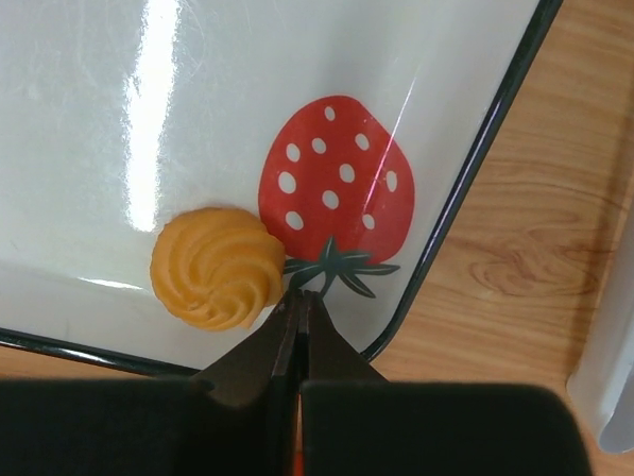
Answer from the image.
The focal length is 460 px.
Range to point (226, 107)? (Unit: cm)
Looks like 12.1 cm.
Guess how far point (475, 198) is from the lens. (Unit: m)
0.139 m or so.
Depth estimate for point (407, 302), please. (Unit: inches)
Looks like 6.0 in.
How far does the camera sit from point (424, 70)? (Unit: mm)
Depth: 119 mm.
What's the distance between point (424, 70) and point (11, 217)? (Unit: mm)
Best guess: 125 mm.
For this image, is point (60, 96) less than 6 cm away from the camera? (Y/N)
N
